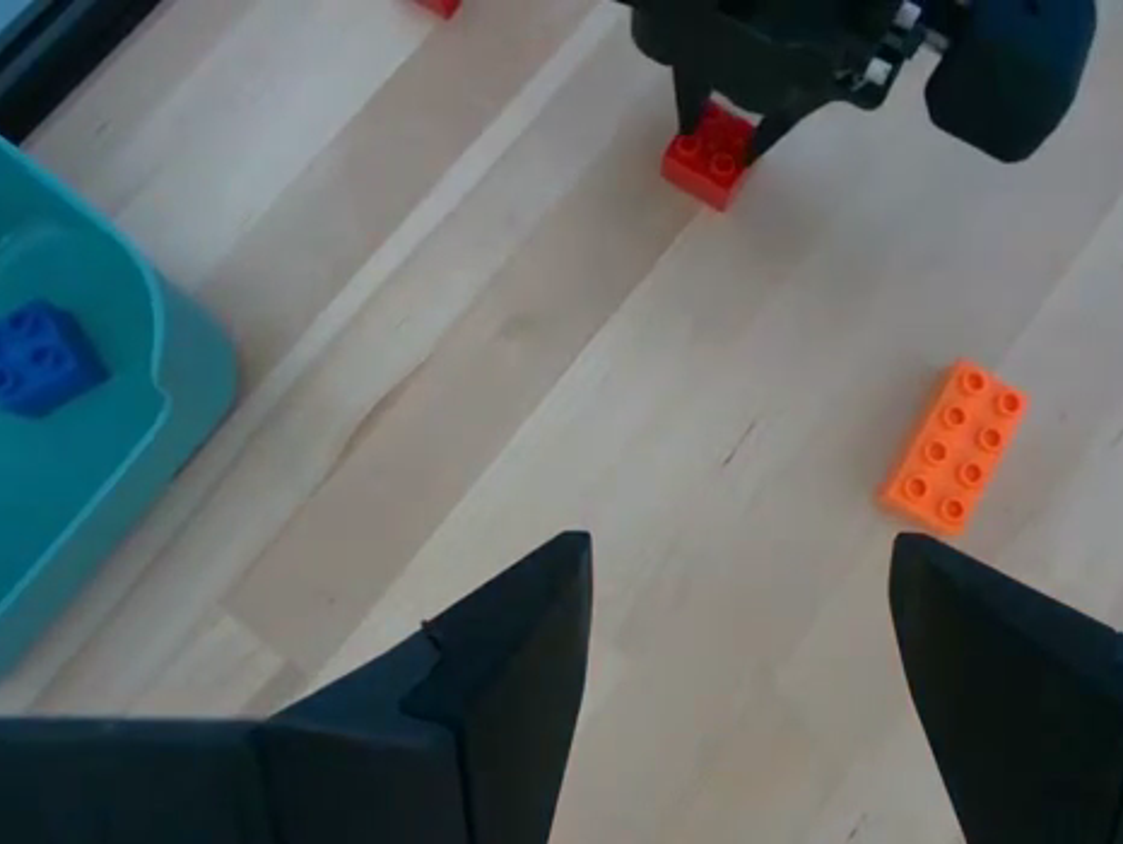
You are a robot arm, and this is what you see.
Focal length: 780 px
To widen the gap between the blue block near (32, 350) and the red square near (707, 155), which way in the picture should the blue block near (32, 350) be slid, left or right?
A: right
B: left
B: left
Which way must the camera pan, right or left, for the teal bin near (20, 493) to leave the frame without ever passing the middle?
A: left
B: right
B: right
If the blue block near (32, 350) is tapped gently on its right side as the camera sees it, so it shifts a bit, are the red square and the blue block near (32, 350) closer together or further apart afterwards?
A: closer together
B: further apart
B: further apart
